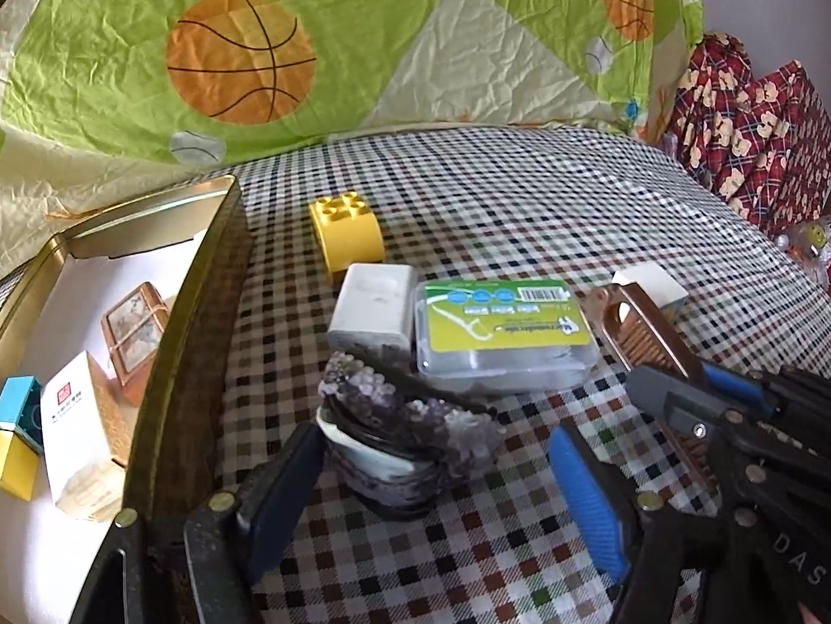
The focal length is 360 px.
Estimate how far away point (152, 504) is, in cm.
7.3
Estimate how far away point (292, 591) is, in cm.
9.5
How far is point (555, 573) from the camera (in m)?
0.103
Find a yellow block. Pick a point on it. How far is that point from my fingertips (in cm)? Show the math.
Where the fingertips would meet: at (434, 427), depth ≈ 13.1 cm
Yellow block: at (344, 222), depth ≈ 18.1 cm
Ahead = object depth − fingertip depth = 18.1 − 13.1 = 5.0 cm
Right of the fingertips ≈ -4.7 cm
Down from the fingertips ≈ -9.3 cm
Distance = √(ahead² + right² + down²) = √(5.0² + (-4.7)² + (-9.3)²) = 11.6 cm
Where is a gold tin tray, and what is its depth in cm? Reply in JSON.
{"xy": [170, 475], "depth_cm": 8.8}
